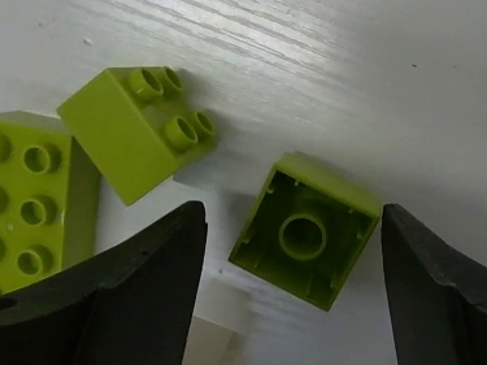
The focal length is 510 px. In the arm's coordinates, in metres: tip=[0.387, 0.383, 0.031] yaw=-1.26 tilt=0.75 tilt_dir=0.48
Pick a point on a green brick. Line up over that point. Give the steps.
Green brick: pixel (309, 225)
Going straight down, the gripper lands at: (291, 214)
Error right in the image ~ 0.006 m
Error up in the image ~ -0.002 m
Image right, in the arm's axes = (cos(yaw), sin(yaw)) = (cos(-1.26), sin(-1.26)) = (0.306, -0.952)
Image up, in the arm's axes = (-sin(yaw), cos(yaw)) = (0.952, 0.306)
Move = error right * image right + error up * image up = 0.006 * (0.306, -0.952) + (-0.002) * (0.952, 0.306) = (0.000, -0.006) m
Goal = tip + move = (0.387, 0.383) + (0.000, -0.006) = (0.387, 0.377) m
Length of the move = sqrt(0.000**2 + (-0.006)**2) = 0.006 m
Lined up before moving (within 0.02 m)? 0.006 < 0.02, so yes
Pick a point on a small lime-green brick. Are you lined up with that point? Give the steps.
Small lime-green brick: pixel (33, 198)
Going straight down, the gripper lands at: (291, 214)
Error right in the image ~ -0.074 m
Error up in the image ~ 0.005 m
Image right, in the arm's axes = (cos(yaw), sin(yaw)) = (cos(-1.26), sin(-1.26)) = (0.306, -0.952)
Image up, in the arm's axes = (-sin(yaw), cos(yaw)) = (0.952, 0.306)
Move = error right * image right + error up * image up = -0.074 * (0.306, -0.952) + 0.005 * (0.952, 0.306) = (-0.018, 0.072) m
Goal = tip + move = (0.387, 0.383) + (-0.018, 0.072) = (0.369, 0.455) m
Length of the move = sqrt((-0.018)**2 + 0.072**2) = 0.074 m
Lined up (within 0.02 m)? 0.074 >= 0.02, so no
